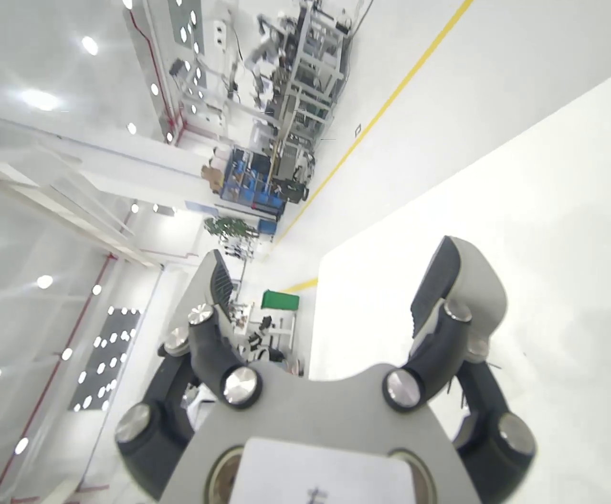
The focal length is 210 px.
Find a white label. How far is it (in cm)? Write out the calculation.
Pixel: (315, 472)
Edges: (237, 470), (412, 470)
Apparent size = 412 - 237 = 175 px
Real size ~ 3.5 cm
Depth = focal length * real size / apparent size = 210 * 3.5 / 175 = 4.2 cm
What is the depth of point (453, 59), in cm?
136.3
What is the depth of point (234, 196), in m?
5.244
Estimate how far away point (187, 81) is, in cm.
476.8
